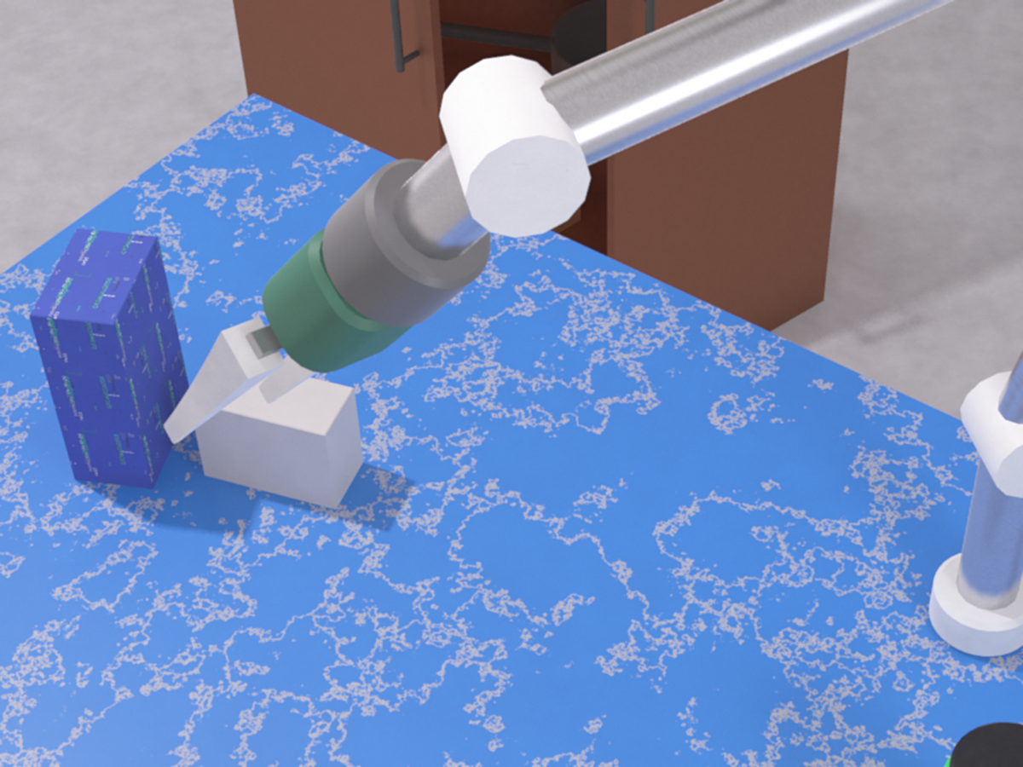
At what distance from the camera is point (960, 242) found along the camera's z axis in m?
3.036

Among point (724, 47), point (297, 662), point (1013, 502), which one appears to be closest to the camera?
point (724, 47)

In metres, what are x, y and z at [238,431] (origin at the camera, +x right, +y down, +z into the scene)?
(-0.200, 0.035, 1.443)

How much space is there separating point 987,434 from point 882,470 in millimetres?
250

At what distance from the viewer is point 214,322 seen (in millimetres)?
1619

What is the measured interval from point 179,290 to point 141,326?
9.01 inches

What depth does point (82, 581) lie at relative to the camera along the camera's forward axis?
1.424 m

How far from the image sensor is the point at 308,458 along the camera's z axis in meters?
1.434

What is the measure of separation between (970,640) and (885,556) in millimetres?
102

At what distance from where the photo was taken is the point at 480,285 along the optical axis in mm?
1640

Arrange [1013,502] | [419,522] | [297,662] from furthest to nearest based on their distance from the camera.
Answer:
[419,522] > [297,662] > [1013,502]

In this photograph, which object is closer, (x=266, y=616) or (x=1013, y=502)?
(x=1013, y=502)

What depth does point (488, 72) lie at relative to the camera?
85.5 cm

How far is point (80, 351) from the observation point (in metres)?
1.394

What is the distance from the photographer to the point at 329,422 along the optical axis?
1.419 meters

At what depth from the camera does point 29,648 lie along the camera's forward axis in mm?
1382

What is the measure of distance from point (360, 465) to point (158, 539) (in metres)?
0.160

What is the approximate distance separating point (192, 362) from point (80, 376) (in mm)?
181

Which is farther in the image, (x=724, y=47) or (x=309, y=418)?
(x=309, y=418)

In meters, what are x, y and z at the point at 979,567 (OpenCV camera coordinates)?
(0.310, 0.122, 1.308)

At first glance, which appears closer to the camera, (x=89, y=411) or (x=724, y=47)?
(x=724, y=47)

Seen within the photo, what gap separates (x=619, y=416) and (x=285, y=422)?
10.53 inches

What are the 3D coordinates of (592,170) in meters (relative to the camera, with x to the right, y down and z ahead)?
(0.127, -0.336, 3.120)
